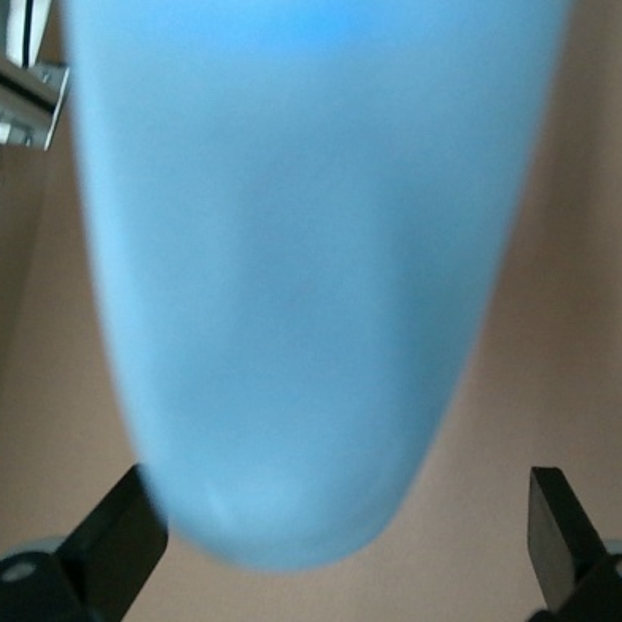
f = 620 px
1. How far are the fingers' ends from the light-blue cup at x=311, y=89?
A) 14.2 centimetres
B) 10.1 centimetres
B) 10.1 centimetres
